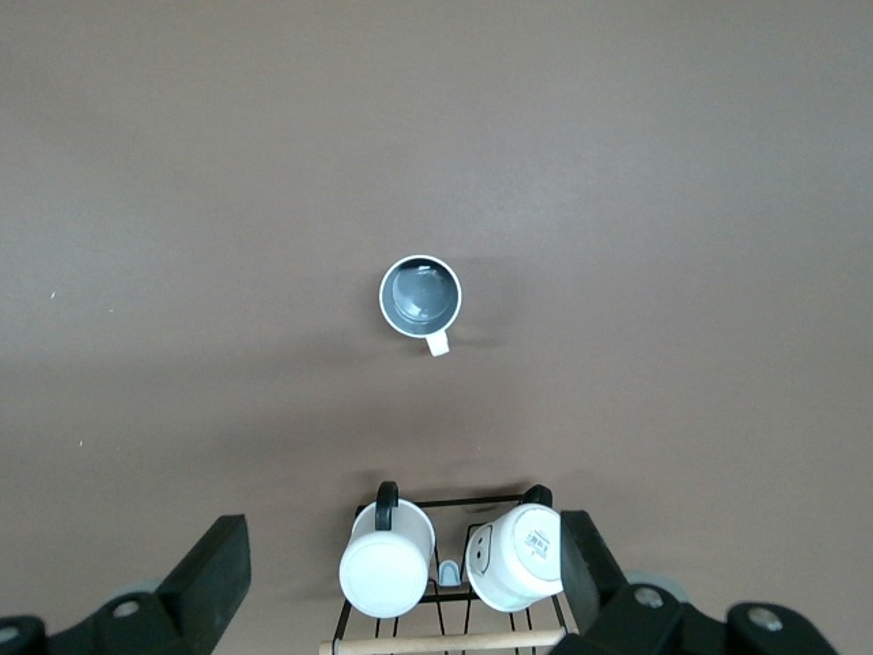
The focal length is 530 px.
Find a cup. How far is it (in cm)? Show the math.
Location: (419, 292)
Endpoints: (409, 336), (431, 257)
Size in pixels = √((431 - 409)² + (336 - 257)²) = 82 px
True size ≈ 9.1 cm
Depth = focal length · true size / size in pixels = 530 · 9.1 / 82 = 58.8 cm
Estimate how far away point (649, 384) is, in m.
0.63
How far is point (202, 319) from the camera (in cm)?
62.9
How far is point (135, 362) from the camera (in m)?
0.64
